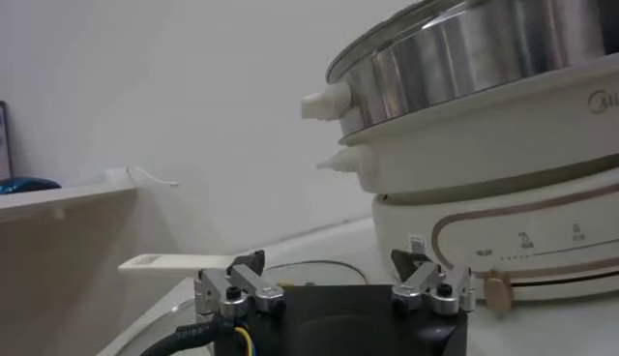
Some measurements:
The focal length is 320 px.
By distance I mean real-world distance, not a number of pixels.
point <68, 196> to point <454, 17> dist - 62.5 centimetres
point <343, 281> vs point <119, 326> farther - point <119, 326>
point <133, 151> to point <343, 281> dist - 59.6 centimetres
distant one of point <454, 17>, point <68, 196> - point <68, 196>
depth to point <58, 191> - 52.6 centimetres
